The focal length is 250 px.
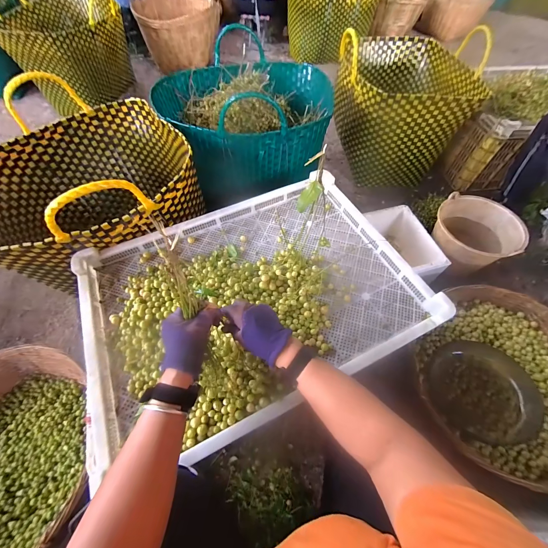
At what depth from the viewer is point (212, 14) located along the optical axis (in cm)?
179.6

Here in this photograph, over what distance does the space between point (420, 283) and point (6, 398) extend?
1266 millimetres

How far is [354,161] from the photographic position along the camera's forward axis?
1.294 meters

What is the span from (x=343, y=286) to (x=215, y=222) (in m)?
0.431

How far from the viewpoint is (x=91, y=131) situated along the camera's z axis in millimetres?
995

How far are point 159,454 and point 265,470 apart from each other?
20.47 inches

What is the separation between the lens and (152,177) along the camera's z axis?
1.167 m

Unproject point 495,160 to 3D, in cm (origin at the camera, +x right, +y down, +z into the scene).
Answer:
(106.8, -54.2, 121.3)

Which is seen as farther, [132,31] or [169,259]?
[132,31]

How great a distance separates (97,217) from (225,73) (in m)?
0.850

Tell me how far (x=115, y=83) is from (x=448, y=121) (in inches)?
75.54

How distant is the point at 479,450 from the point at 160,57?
2671 mm

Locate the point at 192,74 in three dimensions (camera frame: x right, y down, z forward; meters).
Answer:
(-0.350, -0.854, 1.112)

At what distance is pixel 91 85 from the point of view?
1508 millimetres

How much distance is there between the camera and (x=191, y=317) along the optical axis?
15.83 inches

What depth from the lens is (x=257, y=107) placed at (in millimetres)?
1027

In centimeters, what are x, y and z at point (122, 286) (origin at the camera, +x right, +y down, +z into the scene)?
(-41.1, 3.5, 69.1)

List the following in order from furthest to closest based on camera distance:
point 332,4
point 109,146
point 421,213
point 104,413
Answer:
point 332,4
point 421,213
point 109,146
point 104,413

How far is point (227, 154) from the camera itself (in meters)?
0.910

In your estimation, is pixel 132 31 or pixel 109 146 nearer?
pixel 109 146

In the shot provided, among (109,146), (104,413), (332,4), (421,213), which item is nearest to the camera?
(104,413)

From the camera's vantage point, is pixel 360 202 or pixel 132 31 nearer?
pixel 360 202

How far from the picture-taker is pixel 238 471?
706mm
